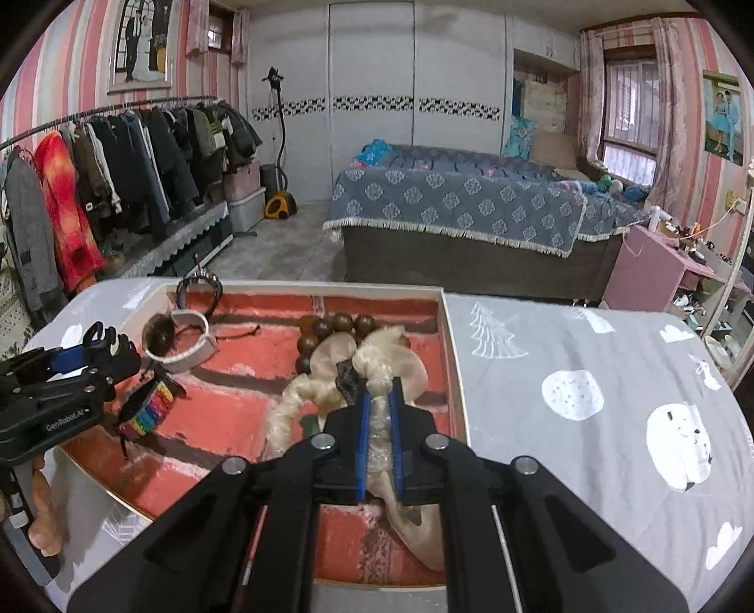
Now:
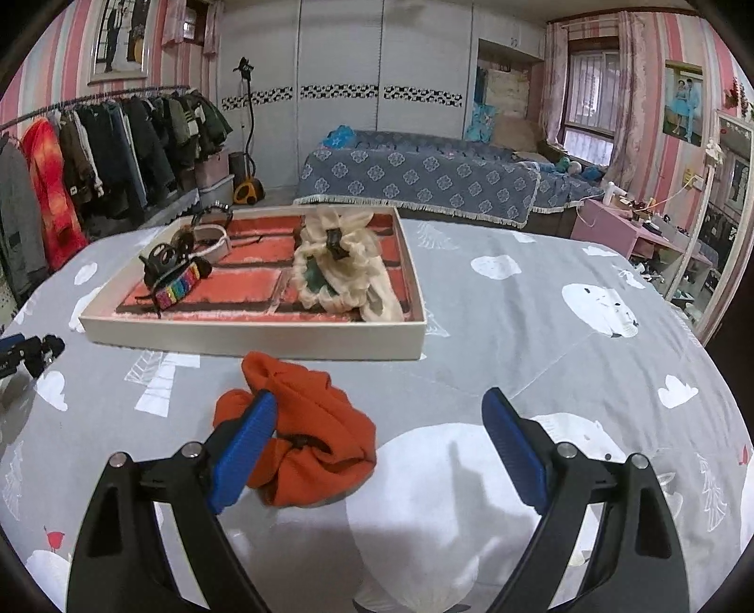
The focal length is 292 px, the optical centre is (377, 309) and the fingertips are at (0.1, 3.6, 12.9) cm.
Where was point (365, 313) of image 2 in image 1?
[394, 520]
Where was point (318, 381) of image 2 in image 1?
out of view
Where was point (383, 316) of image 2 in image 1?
[421, 529]
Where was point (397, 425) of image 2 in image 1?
out of view
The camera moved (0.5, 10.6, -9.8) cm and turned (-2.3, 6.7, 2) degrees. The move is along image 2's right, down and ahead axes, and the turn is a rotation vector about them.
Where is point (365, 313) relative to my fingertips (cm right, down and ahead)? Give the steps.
Same point in image 1: (394, 520)
Lens distortion: too large to triangulate
Depth by eye ≈ 23.1 cm
Right of the camera = (x - centre x) · depth / focal length = (365 - 377) · 23.1 / 292 = -0.9 cm
Down from the camera = (y - centre y) · depth / focal length = (313 - 309) · 23.1 / 292 = 0.3 cm
From the fingertips = (right, down, depth) - fingertips = (-0.9, 0.3, 23.1) - (0.1, 3.6, 12.9) = (-1.0, -3.3, 10.2) cm
Would the fingertips close on that exact spot? no
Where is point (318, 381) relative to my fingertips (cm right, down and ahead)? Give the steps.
Same point in image 1: out of view, so can't triangulate
Depth by eye ≈ 13.6 cm
Right of the camera ≈ -2.8 cm
Down from the camera ≈ 3.5 cm
From the fingertips = (right, down, depth) - fingertips = (-2.8, 3.5, 13.6) - (0.1, 3.6, 12.9) = (-2.9, -0.1, 0.7) cm
Would the fingertips close on that exact spot? maybe
